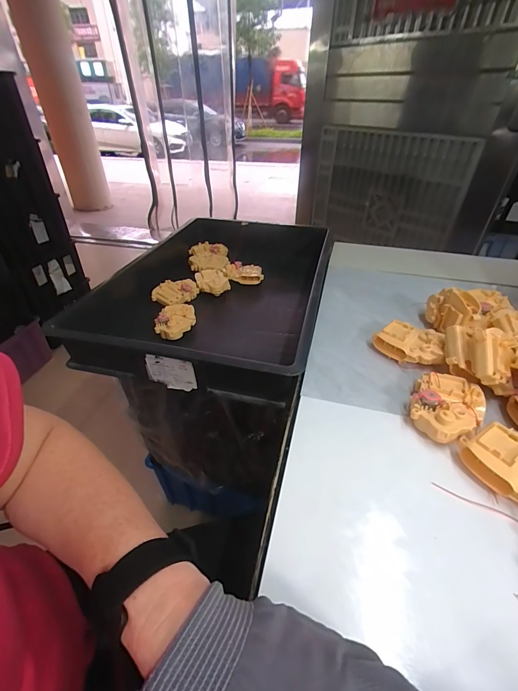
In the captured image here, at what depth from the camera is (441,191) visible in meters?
1.419

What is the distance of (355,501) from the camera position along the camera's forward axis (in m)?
0.310

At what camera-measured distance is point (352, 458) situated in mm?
346

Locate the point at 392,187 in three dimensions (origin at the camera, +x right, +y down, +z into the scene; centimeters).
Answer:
(66.4, -78.5, 156.7)

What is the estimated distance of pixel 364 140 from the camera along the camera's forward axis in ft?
5.214

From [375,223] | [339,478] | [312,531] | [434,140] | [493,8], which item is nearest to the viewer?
[312,531]

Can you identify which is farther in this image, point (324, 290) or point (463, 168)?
point (463, 168)

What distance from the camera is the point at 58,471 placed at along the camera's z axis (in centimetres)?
24.7

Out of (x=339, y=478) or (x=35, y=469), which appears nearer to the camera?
(x=35, y=469)

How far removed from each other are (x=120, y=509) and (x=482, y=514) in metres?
0.323

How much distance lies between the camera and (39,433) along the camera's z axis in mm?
267

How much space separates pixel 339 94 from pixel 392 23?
300 millimetres

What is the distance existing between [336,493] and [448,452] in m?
0.140

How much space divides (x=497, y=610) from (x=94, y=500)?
31.9 centimetres

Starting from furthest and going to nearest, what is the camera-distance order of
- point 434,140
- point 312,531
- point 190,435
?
point 434,140
point 190,435
point 312,531

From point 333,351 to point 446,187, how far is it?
1.373m

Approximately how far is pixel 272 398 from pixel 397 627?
277mm

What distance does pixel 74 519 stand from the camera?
8.69 inches

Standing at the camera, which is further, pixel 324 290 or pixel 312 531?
pixel 324 290

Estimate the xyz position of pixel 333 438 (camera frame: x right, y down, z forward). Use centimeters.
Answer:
(8.6, 10.8, 36.5)

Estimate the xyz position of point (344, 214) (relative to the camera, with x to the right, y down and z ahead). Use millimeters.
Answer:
(494, -760, 1828)

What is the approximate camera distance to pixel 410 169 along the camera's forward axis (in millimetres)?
1501

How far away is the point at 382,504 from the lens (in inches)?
12.11
